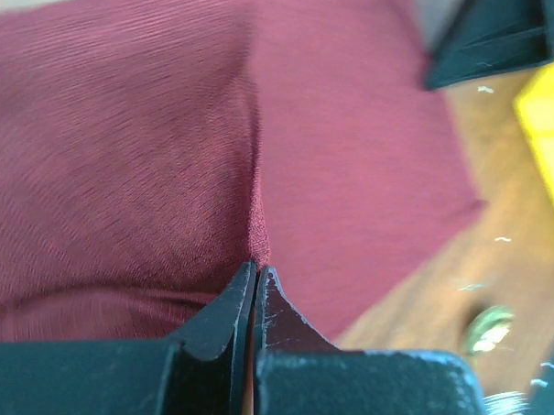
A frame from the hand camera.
Which one is more distant from the lens: point x=76, y=129 or point x=442, y=165? Use a full sentence.
=> Of point x=76, y=129 and point x=442, y=165, the one with the larger depth is point x=442, y=165.
Which one is more distant from the lens: point x=465, y=194 or point x=134, y=77? Use a full sentence.
=> Of point x=465, y=194 and point x=134, y=77, the one with the larger depth is point x=465, y=194.
Which one is more distant from the lens: point x=86, y=324 or point x=537, y=77? Use a full sentence.
=> Of point x=86, y=324 and point x=537, y=77, the one with the larger depth is point x=537, y=77.
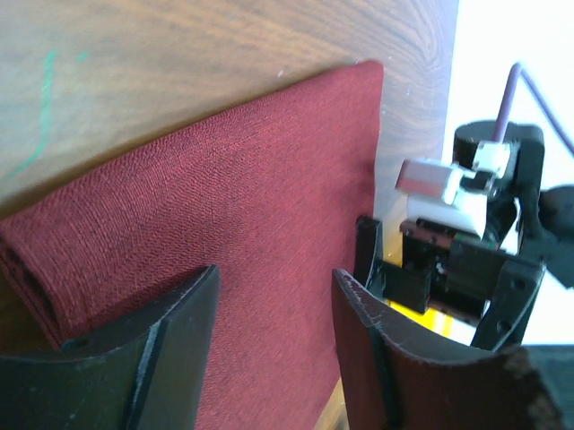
Which one is more distant from the lens: point x=417, y=352 or point x=39, y=281? Use a full sentence.
=> Of point x=417, y=352 and point x=39, y=281, the one with the larger depth is point x=39, y=281.
Which one is more distant from the lens: point x=256, y=226 or point x=47, y=88? Use a full sentence.
=> Of point x=256, y=226 and point x=47, y=88, the one with the larger depth is point x=256, y=226.
Which one is more distant from the lens: point x=125, y=299 or point x=265, y=185? Use a full sentence.
=> Of point x=125, y=299 and point x=265, y=185, the one with the larger depth is point x=265, y=185.
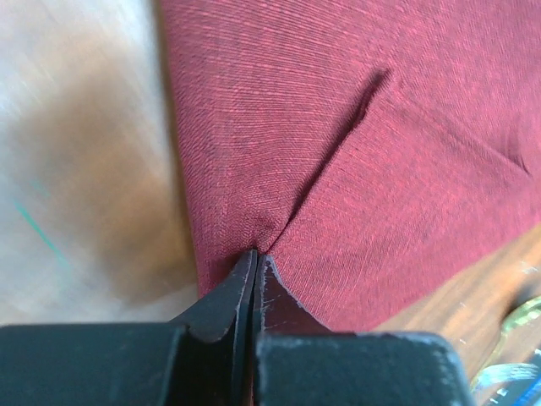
Which one is more distant from the lens: point x=104, y=292 or point x=505, y=202? Use a full sentence.
=> Of point x=104, y=292 and point x=505, y=202, the one with the larger depth is point x=505, y=202.
Which one is more distant from the lens: point x=86, y=97 or point x=411, y=249? Use a full sentence.
=> Of point x=86, y=97 and point x=411, y=249, the one with the larger depth is point x=411, y=249.
Which one is more distant from the lens: point x=1, y=110 or point x=16, y=314? Use a full sentence.
=> Of point x=1, y=110 and point x=16, y=314, the one with the larger depth is point x=16, y=314.
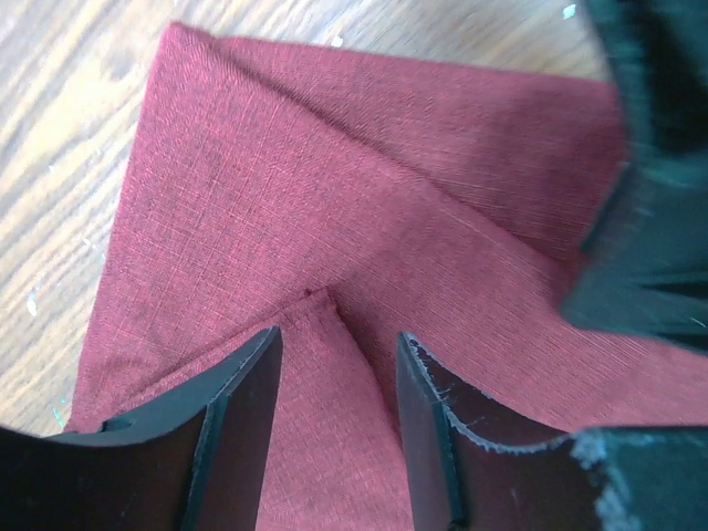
Which one is more distant from the lens: point x=24, y=334 or point x=634, y=250? Use a full sentence.
=> Of point x=24, y=334 and point x=634, y=250, the one with the larger depth is point x=24, y=334.
